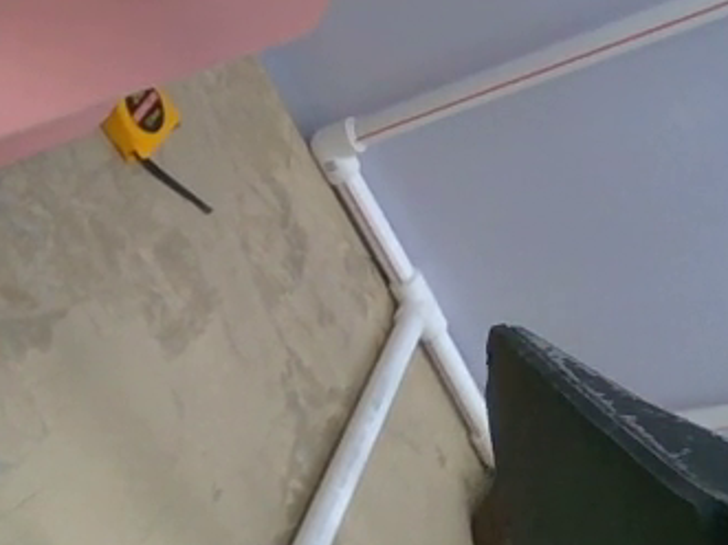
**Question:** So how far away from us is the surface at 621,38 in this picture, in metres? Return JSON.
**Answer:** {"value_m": 0.734}

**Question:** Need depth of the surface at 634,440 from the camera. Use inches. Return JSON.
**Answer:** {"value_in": 4.0}

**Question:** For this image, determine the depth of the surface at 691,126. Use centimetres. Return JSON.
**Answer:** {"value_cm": 77.6}

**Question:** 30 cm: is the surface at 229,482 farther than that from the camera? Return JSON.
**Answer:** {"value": true}

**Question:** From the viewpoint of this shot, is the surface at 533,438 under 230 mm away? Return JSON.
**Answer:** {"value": true}

